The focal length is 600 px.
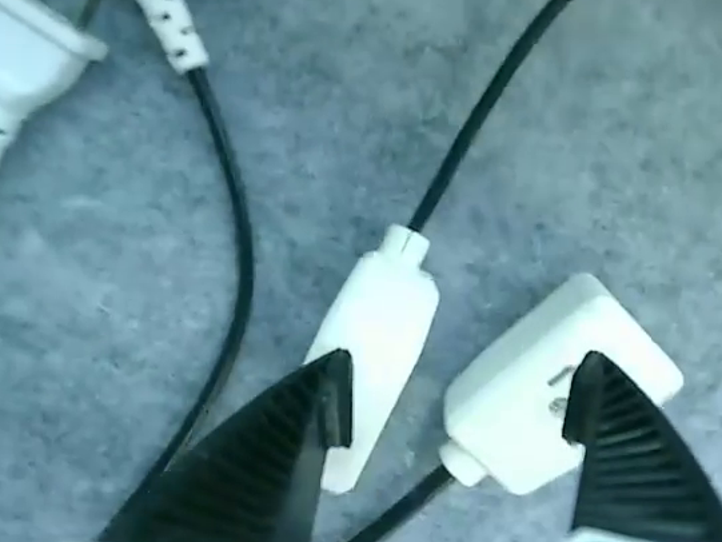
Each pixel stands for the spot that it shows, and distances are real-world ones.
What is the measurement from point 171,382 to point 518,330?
0.279 ft

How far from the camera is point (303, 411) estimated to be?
4.17 inches

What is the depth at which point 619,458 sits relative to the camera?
9.2 centimetres

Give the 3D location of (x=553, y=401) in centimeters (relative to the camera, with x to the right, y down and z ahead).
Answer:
(4.3, 2.9, 13.3)

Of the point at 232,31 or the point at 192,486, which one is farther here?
the point at 232,31

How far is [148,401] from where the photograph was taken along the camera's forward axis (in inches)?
6.02

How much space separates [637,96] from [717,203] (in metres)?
0.034

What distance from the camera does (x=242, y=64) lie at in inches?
5.36

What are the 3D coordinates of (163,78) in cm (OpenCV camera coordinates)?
(-4.4, -4.3, 13.7)

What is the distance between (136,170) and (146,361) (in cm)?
4.6

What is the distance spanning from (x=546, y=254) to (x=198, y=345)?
88mm

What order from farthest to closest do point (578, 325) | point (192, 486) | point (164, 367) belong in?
point (164, 367) → point (578, 325) → point (192, 486)

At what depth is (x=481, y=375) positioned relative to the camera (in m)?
0.138

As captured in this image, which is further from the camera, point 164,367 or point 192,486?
point 164,367

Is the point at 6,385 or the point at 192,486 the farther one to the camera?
the point at 6,385

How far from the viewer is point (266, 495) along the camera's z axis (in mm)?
90

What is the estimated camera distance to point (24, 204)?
0.469 ft

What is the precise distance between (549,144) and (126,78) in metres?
0.098

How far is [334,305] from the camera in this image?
136mm

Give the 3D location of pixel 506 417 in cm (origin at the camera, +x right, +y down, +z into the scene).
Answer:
(3.3, 3.3, 13.5)

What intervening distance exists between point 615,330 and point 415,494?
6.6 centimetres

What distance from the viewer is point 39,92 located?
13.0cm

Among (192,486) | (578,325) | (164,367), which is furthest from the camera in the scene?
(164,367)
